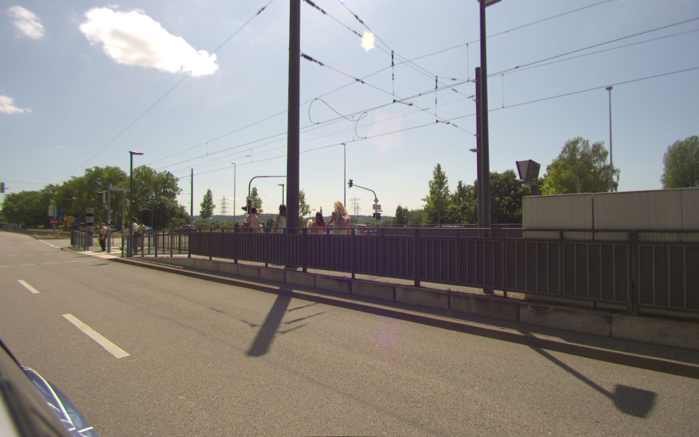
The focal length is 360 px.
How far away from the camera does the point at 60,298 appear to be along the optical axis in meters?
7.70

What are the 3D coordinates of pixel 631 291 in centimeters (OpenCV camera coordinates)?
(328, 82, 415)

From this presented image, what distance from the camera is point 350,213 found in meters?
9.81

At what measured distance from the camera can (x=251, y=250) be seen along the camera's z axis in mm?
9359

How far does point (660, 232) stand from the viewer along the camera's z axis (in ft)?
13.1

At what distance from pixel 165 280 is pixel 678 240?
10516 millimetres

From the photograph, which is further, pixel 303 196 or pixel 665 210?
pixel 303 196

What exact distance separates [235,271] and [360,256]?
4.14m

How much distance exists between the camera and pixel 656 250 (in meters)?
4.02

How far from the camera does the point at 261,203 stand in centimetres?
6291

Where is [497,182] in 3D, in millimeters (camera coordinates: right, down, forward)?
(25827, -5765, 61342)

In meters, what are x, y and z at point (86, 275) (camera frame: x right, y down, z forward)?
(-8.11, 1.79, 11.43)

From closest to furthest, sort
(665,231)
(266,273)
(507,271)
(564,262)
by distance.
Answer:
(665,231), (564,262), (507,271), (266,273)

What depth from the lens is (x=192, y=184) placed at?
71.2 metres

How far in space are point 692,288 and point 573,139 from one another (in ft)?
199

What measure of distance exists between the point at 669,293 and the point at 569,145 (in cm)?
5952

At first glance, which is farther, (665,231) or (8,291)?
(8,291)

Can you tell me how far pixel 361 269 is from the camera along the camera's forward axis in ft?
22.3

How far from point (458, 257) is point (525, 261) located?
37.0 inches

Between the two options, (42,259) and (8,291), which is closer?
(8,291)

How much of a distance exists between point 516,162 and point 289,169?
10.7 meters

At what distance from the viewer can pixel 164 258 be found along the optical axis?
1484 cm

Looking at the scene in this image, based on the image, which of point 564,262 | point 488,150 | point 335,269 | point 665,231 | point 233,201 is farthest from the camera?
point 233,201
